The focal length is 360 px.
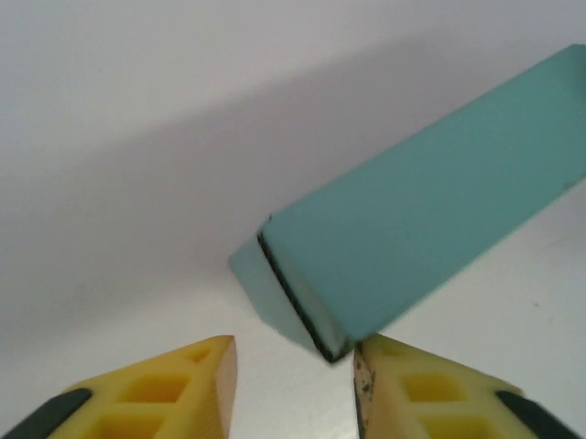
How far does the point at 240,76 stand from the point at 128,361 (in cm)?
16.5

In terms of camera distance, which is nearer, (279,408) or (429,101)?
(279,408)

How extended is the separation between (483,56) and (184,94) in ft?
0.697

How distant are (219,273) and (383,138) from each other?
0.425ft

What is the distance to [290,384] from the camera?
7.34 inches

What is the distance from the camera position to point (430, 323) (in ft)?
0.691

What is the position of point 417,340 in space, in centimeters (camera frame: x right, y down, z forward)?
(7.4, 7.0, 20.7)

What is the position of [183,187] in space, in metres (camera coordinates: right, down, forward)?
(-0.057, -0.017, 0.192)

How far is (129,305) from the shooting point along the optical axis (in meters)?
0.176

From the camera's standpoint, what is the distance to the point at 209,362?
75 mm

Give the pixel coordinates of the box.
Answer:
(430,238)

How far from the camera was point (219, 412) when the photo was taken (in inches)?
3.21

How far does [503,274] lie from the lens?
0.228m

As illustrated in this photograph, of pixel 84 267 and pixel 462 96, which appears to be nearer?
pixel 84 267

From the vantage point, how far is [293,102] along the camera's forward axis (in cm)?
21.6

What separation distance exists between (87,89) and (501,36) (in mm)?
284

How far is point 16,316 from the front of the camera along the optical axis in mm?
164
